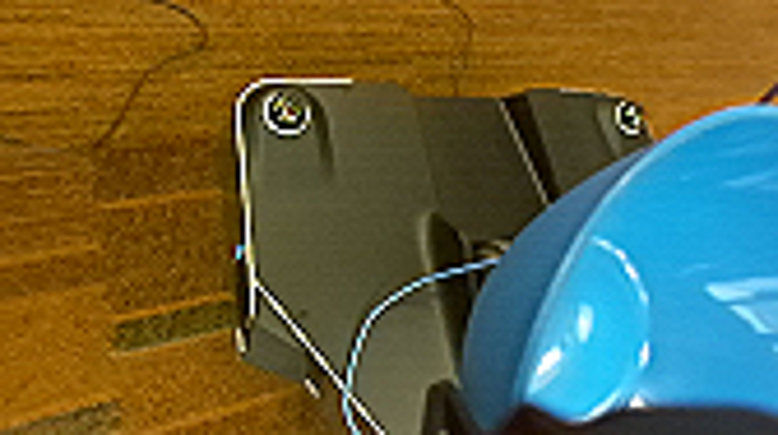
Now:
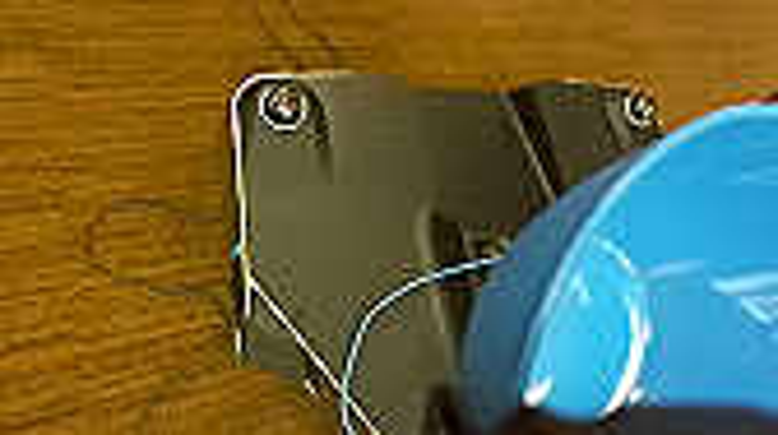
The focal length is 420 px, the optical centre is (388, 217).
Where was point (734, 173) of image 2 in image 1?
moved
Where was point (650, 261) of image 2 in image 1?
moved
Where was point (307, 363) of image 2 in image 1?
on the gripper
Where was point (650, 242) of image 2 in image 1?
moved
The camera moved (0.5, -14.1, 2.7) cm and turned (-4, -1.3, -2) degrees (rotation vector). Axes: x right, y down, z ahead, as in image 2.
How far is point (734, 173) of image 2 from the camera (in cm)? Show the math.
Same point in image 1: it moved, so can't triangulate
Estimated depth ≈ 14.4 cm
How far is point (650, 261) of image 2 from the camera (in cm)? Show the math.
Same point in image 1: it moved, so can't triangulate
Estimated depth ≈ 16.8 cm
